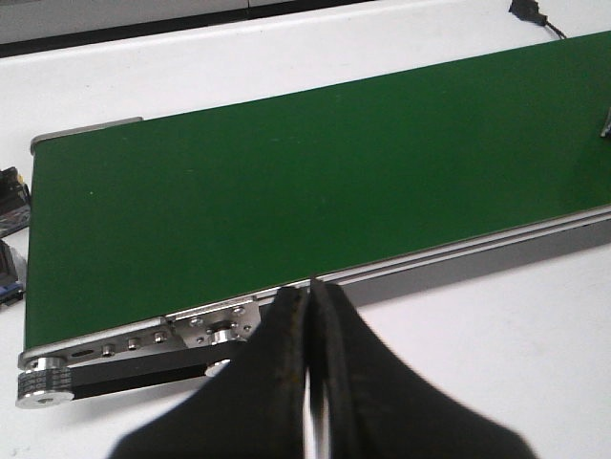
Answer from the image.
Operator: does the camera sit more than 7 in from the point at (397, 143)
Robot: Yes
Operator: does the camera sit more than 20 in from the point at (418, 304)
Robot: No
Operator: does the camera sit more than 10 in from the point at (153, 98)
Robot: Yes
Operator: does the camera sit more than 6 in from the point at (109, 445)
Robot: Yes
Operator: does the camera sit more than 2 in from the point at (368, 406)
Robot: Yes
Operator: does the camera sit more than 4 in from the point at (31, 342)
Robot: Yes
